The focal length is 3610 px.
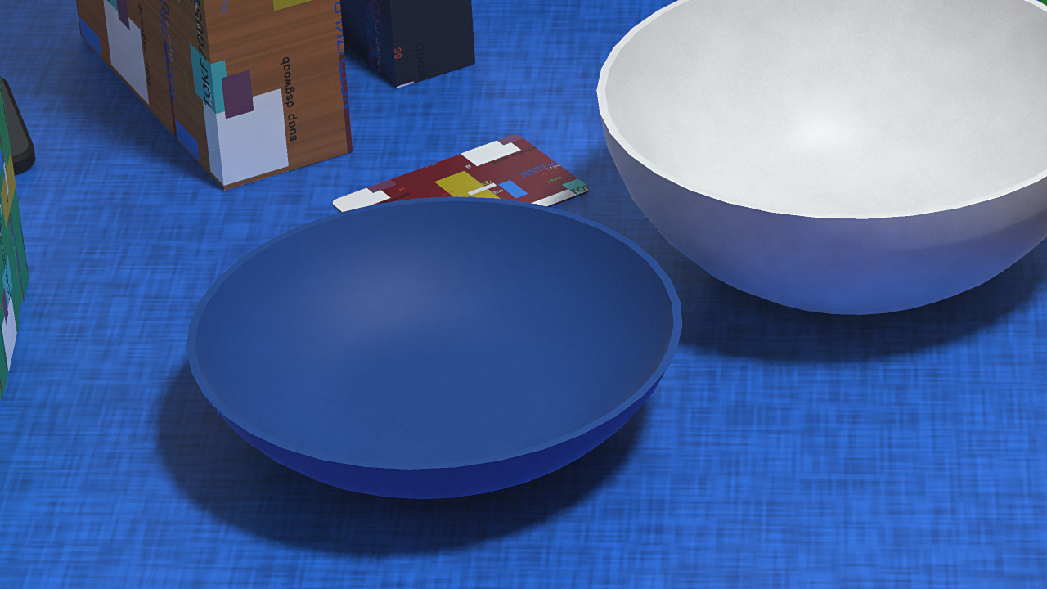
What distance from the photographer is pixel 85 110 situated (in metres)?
1.47

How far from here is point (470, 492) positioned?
3.923ft

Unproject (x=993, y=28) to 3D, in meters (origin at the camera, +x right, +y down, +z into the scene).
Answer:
(0.178, -0.101, 1.371)

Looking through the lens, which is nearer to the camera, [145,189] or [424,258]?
[424,258]

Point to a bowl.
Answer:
[837, 143]

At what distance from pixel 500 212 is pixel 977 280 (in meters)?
0.17

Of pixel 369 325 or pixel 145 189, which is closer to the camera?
pixel 369 325

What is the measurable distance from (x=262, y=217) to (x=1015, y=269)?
0.945ft

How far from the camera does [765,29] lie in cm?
138.9

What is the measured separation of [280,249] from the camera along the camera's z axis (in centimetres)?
129.6

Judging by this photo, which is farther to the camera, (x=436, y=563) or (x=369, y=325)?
(x=369, y=325)

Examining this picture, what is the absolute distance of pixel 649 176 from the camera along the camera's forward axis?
1.27 meters

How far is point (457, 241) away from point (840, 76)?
0.588 ft

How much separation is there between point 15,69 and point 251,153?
14.6 cm

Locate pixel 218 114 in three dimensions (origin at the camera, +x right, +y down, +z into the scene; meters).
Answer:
(-0.117, -0.069, 1.387)

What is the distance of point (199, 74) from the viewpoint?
1.39m

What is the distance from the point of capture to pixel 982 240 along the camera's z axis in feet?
4.10

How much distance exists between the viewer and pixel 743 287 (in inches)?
50.69
